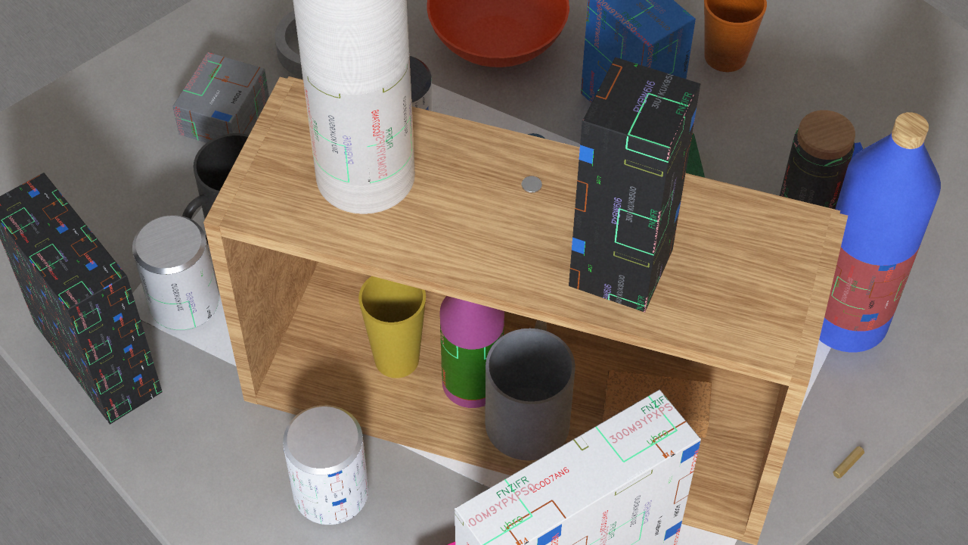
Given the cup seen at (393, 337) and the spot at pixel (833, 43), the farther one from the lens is the spot at pixel (833, 43).
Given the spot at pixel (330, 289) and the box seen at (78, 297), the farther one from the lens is the spot at pixel (330, 289).
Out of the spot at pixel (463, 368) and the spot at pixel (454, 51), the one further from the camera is the spot at pixel (454, 51).
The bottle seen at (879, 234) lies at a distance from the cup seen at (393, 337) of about 0.5 metres.
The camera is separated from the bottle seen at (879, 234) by 1.5 metres.
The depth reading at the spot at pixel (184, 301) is 1.6 metres.
